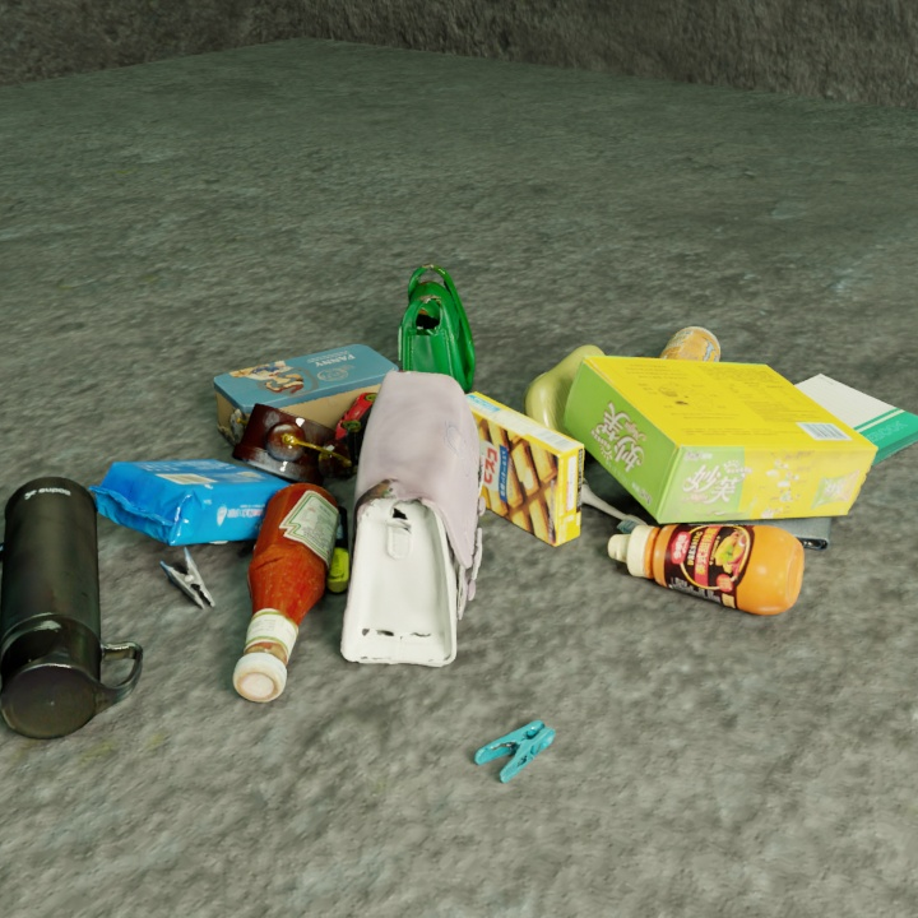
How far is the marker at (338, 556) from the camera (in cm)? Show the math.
Edges: (344, 508), (331, 593)
Physical size across the view ≈ 7.0 cm
Apparent size = √((344 − 331)² + (593 − 508)²) = 86 px
Focal length ≈ 1170 px
Depth = focal length × physical size / apparent size = 1170 × 7.0 / 86 = 95.2 cm
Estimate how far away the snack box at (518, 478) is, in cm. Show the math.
Edges: (468, 394), (575, 538)
Physical size across the view ≈ 15.2 cm
Apparent size = √((575 − 468)² + (538 − 394)²) = 179 px
Depth = focal length × physical size / apparent size = 1170 × 15.2 / 179 = 99.4 cm
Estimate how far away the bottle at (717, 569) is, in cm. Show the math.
Edges: (607, 552), (804, 572)
Physical size across the view ≈ 15.1 cm
Apparent size = √((804 − 607)² + (572 − 552)²) = 198 px
Depth = focal length × physical size / apparent size = 1170 × 15.1 / 198 = 89.2 cm
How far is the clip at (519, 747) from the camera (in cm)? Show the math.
Edges: (499, 780), (554, 731)
Physical size across the view ≈ 4.6 cm
Apparent size = √((554 − 499)² + (780 − 731)²) = 74 px
Depth = focal length × physical size / apparent size = 1170 × 4.6 / 74 = 72.7 cm
